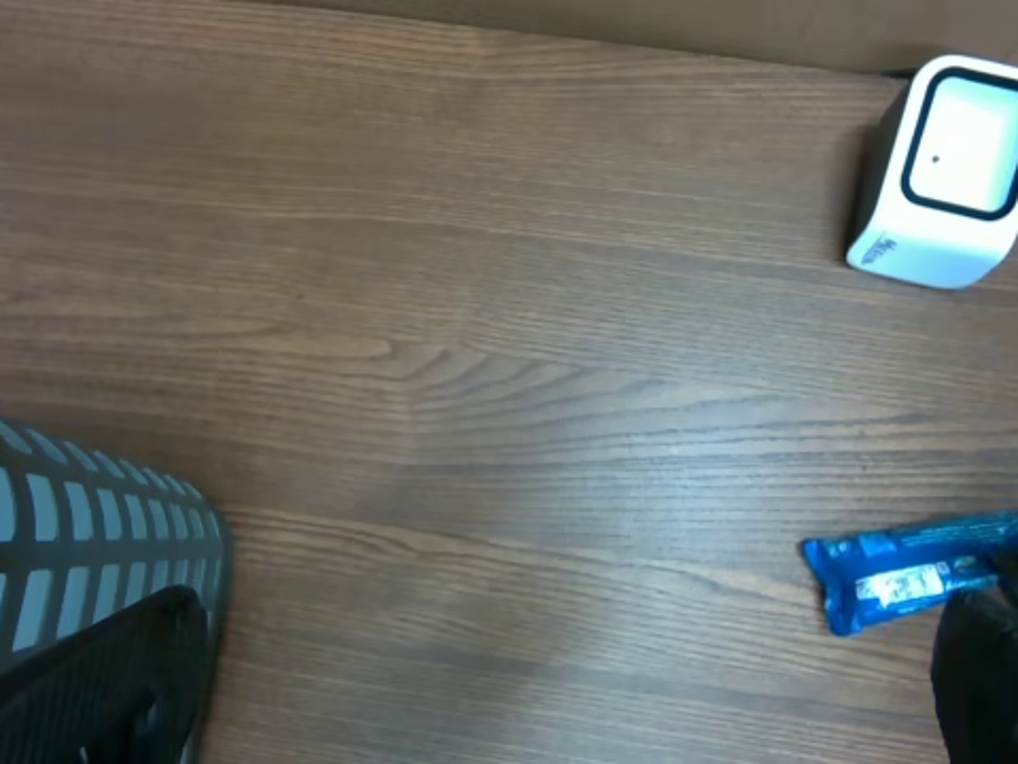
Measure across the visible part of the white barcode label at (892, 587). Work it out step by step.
Actual size ≈ 5.2 cm
Opposite edges: (857, 595), (940, 577)
Apparent size = √((940 − 857)² + (595 − 577)²) = 85 px
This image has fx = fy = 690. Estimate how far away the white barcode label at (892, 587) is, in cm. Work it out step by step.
Distance from the camera = focal length × actual size / apparent size = 690 × 5.2 / 85 = 42.2 cm
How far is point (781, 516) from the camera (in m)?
0.45
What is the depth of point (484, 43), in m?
0.52
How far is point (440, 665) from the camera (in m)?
0.43
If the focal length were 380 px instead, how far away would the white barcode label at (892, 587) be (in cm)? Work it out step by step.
Distance from the camera = focal length × actual size / apparent size = 380 × 5.2 / 85 = 23.2 cm
